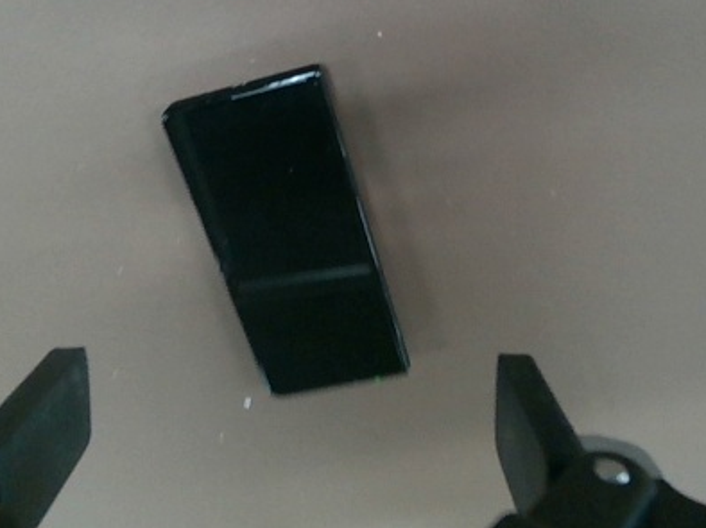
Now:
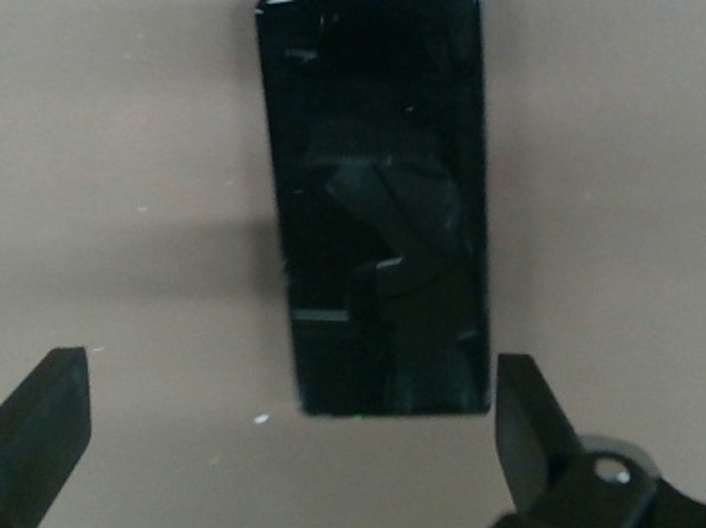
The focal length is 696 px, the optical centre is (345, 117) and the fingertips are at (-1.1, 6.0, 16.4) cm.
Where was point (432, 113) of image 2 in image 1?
[309, 170]
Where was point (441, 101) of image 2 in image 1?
[313, 160]
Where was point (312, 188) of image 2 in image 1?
[236, 236]
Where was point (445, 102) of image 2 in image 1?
[317, 160]
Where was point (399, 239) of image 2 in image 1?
[310, 260]
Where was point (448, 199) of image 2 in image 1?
[338, 227]
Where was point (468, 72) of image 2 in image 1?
[328, 137]
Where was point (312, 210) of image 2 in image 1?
[238, 251]
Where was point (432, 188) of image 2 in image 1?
[324, 222]
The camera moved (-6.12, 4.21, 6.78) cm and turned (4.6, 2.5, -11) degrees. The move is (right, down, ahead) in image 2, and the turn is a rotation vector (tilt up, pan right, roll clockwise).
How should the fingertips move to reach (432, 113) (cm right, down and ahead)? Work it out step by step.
Match in image 1: (309, 170)
Lens distortion: small
With the camera's turn undone = (309, 170) rotated by (-4.6, -2.5, 11) degrees = (263, 216)
Disparity in x = 263 - 432 = -169 px
Pixels from centre = 263 - 345 = -82 px
Depth = (focal length × move right - pixels from centre × move ahead) / disparity = (696 × (-6.12) - (-82) × 6.78) / (-169) = (-4259.52 - (-555.96)) / (-169) = -3703.56 / (-169) = 21.9 cm
Right of the camera = (x - centre x) × depth / focal length = (432 - 345) × 21.9 / 696 = 2.7 cm
Down from the camera = (y - centre y) × depth / focal length = (113 - 117) × 21.9 / 696 = -0.1 cm
Offset = (right, down, depth) - fingertips = (2.7, -0.1, 21.9) - (-1.1, 6.0, 16.4) = (3.8, -6.1, 5.5) cm
If I closed now, would that point be between the fingertips? no
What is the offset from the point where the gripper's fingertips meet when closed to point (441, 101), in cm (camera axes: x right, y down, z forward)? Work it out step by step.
Match in image 1: (313, 160)
Lens distortion: small
With the camera's turn undone = (313, 160) rotated by (-4.6, -2.5, 11) degrees = (269, 206)
Disparity in x = 269 - 441 = -172 px
Pixels from centre = 269 - 345 = -76 px
Depth = (focal length × move right - pixels from centre × move ahead) / disparity = (696 × (-6.12) - (-76) × 6.78) / (-172) = (-4259.52 - (-515.28)) / (-172) = -3744.24 / (-172) = 21.8 cm
Right of the camera = (x - centre x) × depth / focal length = (441 - 345) × 21.8 / 696 = 3.0 cm
Down from the camera = (y - centre y) × depth / focal length = (101 - 117) × 21.8 / 696 = -0.5 cm
Offset = (right, down, depth) - fingertips = (3.0, -0.5, 21.8) - (-1.1, 6.0, 16.4) = (4.1, -6.5, 5.4) cm
If I closed now, would that point be between the fingertips? no
